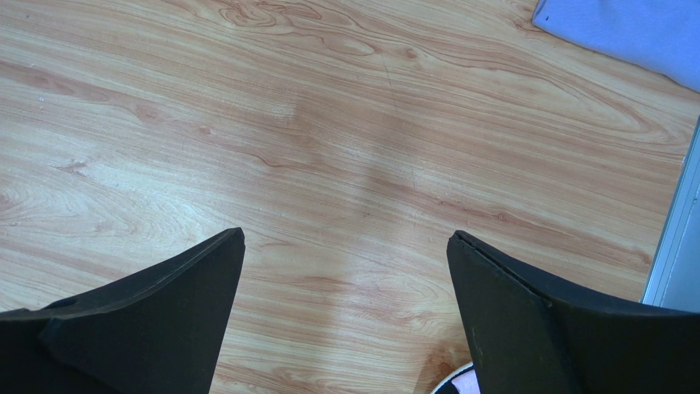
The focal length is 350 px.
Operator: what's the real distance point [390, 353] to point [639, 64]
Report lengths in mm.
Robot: 328
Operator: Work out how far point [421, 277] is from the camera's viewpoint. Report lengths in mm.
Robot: 308
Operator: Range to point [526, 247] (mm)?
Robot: 311
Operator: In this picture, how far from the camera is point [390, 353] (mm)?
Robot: 311
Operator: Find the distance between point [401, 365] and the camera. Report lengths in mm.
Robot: 312
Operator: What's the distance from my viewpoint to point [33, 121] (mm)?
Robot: 285
